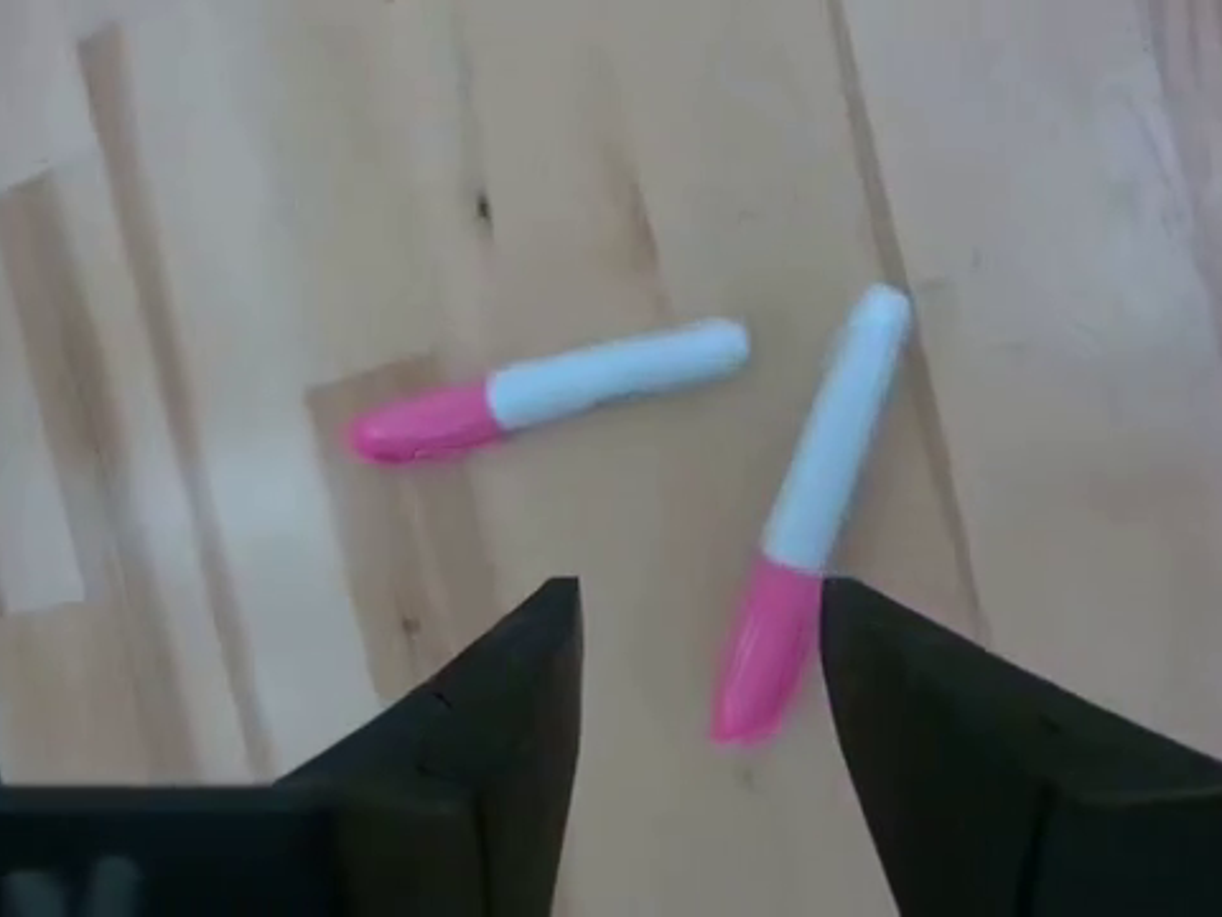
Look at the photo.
(1) Would you mind estimating how wide the pink-capped marker at column 775, row 638 is, in mm?
Solution: Somewhere near 12 mm.
(2) what depth is the pink-capped marker at column 775, row 638 at
[mm]
Solution: 150 mm from the camera.
